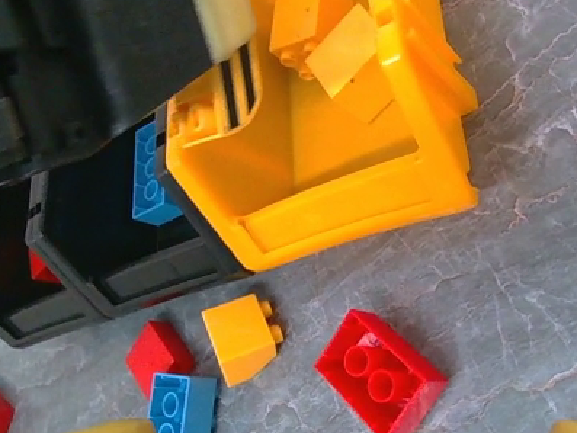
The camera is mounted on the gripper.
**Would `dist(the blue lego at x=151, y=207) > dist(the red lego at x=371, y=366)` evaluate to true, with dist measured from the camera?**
Yes.

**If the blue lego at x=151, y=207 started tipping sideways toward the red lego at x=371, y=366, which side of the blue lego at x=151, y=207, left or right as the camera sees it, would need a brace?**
Right.

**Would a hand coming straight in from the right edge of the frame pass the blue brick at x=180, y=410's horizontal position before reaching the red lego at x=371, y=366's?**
No.

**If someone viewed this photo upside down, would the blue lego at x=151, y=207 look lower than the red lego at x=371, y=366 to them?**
Yes.

